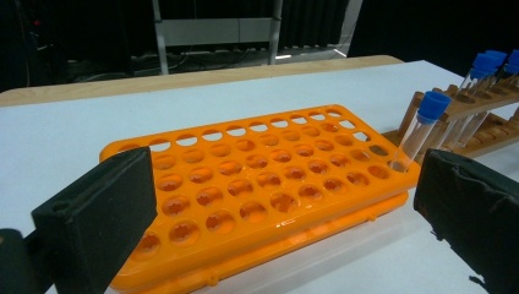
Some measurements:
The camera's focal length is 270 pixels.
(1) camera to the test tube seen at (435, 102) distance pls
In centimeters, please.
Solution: 17.6 cm
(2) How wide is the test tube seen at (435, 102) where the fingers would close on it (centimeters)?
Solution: 1.4 cm
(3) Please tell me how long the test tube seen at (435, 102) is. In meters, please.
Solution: 0.069 m
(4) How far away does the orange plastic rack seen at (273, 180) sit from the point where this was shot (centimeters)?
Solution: 20.5 cm
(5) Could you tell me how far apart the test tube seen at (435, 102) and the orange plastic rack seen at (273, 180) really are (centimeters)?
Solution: 12.3 cm
